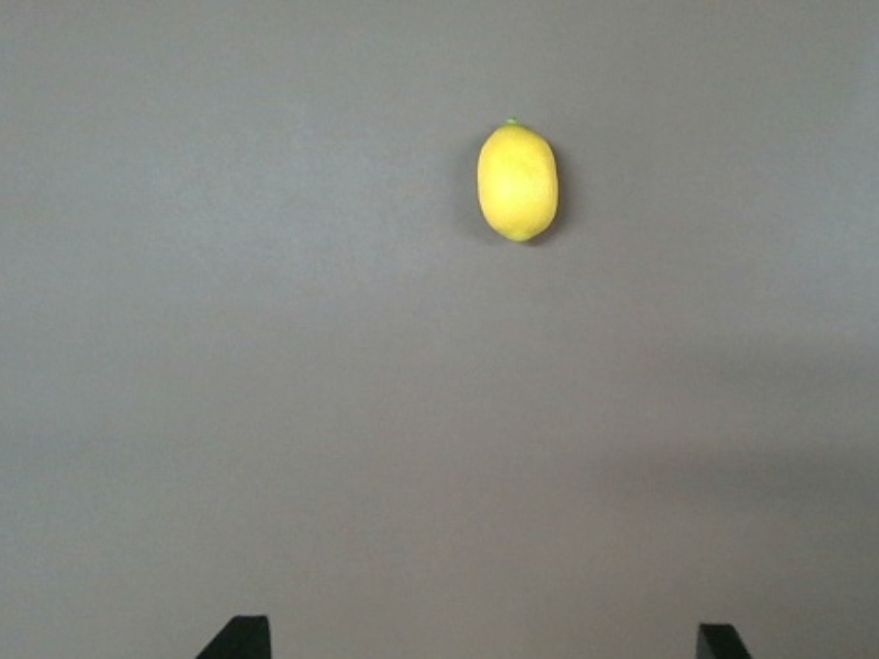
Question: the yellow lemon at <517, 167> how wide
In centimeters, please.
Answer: 5.9 cm.

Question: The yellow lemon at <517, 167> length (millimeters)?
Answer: 85 mm.

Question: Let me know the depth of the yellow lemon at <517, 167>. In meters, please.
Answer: 0.530 m.

